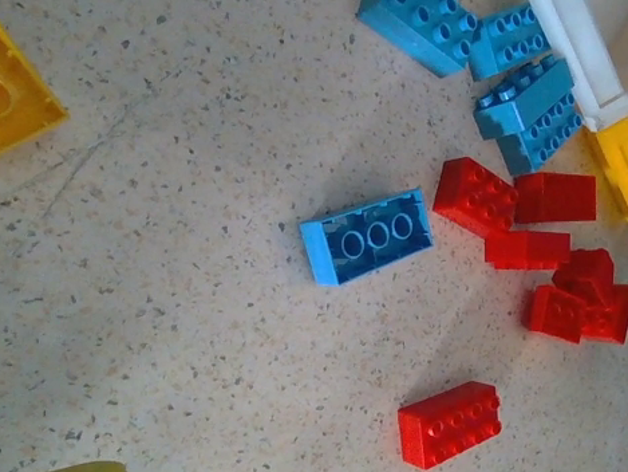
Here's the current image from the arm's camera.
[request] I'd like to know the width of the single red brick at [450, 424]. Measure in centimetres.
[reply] 3.4
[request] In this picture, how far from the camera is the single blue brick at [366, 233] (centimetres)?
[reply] 25.2
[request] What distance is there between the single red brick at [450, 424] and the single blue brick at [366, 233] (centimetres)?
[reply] 11.9
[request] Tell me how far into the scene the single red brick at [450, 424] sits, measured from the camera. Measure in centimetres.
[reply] 29.3
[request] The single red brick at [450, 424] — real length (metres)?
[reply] 0.063
